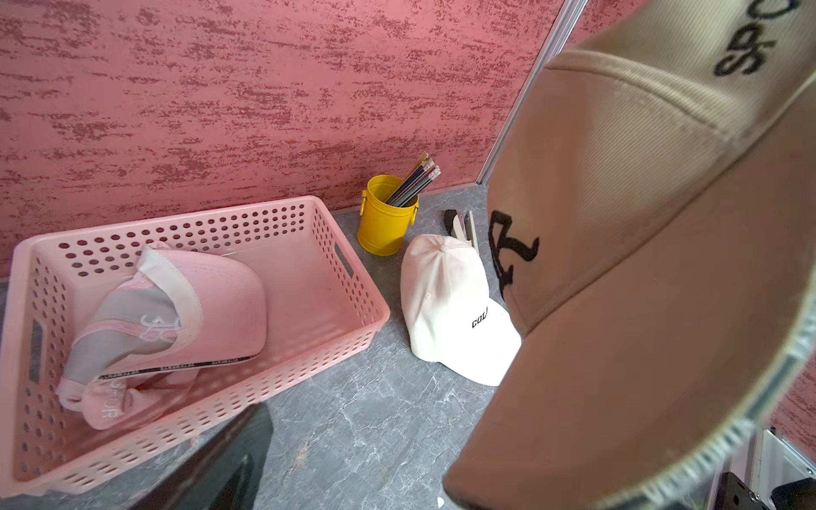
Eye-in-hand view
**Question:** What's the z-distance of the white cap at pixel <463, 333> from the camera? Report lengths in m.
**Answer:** 0.438 m.

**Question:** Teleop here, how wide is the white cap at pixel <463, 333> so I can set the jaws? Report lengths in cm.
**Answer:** 13.4 cm.

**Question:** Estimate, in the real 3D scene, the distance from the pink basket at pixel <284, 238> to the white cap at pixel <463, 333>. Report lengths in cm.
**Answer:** 34.0 cm.

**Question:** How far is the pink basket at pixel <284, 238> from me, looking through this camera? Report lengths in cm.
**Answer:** 50.8 cm.

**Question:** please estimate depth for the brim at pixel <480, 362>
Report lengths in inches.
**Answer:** 17.9 in.

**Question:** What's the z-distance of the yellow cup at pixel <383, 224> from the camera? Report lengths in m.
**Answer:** 0.512 m.

